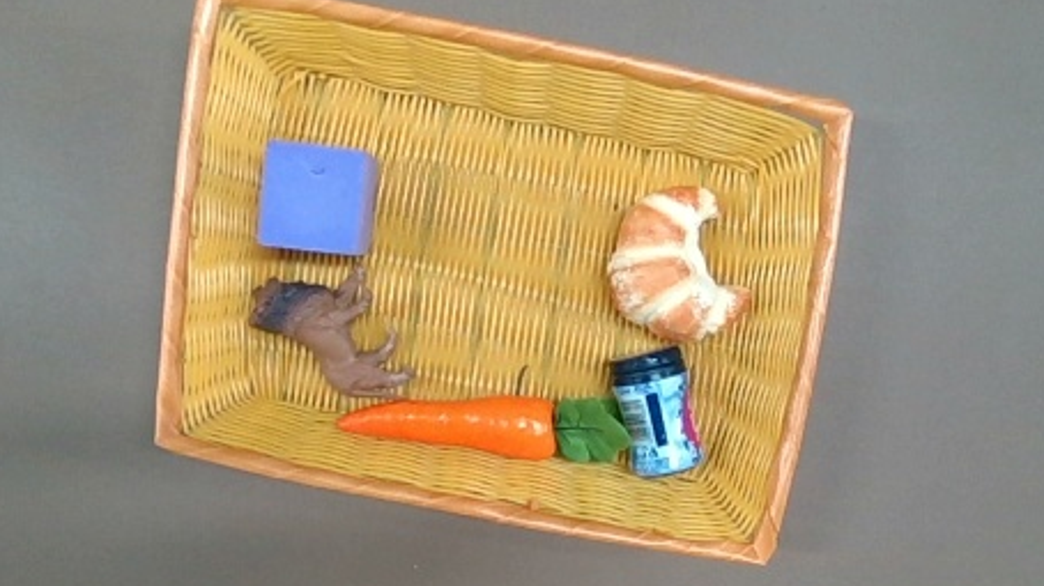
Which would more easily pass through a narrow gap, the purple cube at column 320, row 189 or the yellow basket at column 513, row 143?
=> the purple cube
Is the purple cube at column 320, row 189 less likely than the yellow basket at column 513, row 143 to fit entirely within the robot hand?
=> no
